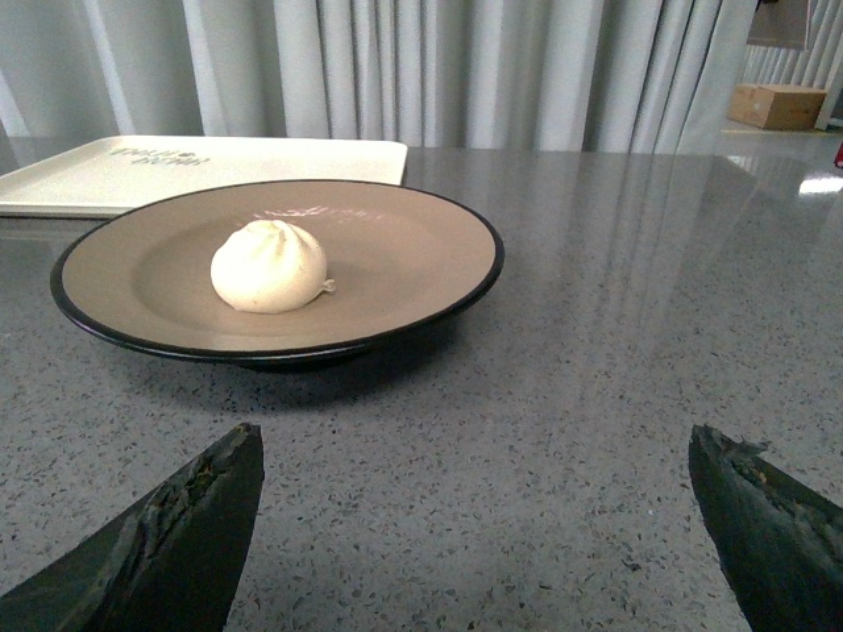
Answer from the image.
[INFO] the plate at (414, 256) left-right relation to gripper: left
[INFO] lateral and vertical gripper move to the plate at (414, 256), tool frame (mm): 13 to the left, 53 down
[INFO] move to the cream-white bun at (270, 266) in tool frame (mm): 80 to the left, 32 down, 153 forward
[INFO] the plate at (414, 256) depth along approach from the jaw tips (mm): 215
